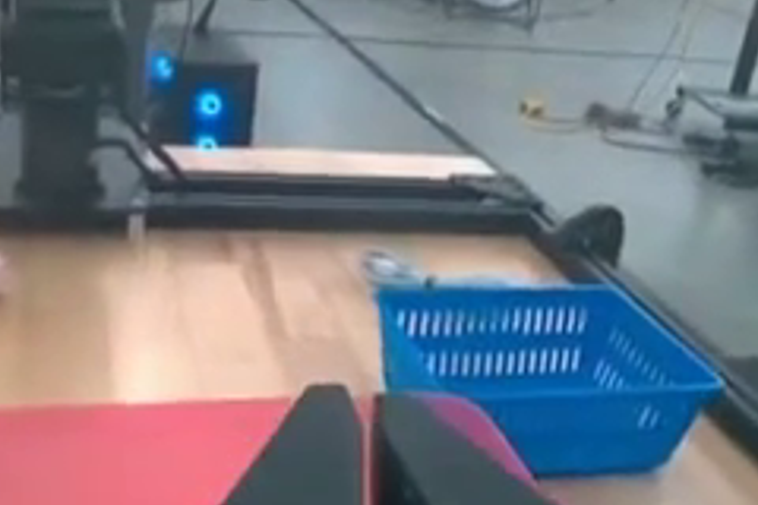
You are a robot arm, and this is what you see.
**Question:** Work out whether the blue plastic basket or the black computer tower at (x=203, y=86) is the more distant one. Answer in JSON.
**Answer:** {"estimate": "black computer tower"}

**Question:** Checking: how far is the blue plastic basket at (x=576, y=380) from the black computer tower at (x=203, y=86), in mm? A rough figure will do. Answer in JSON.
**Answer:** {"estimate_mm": 2333}

